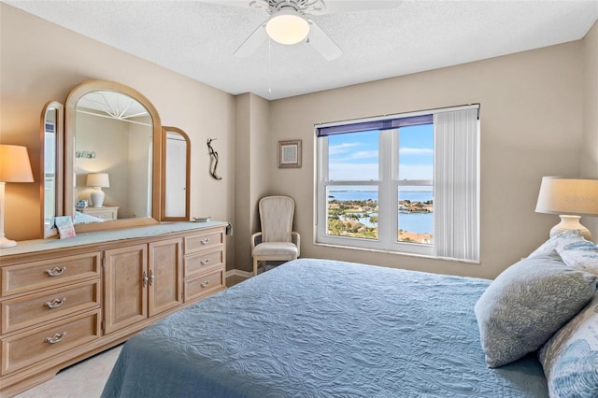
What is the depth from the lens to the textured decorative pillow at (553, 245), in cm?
145.5
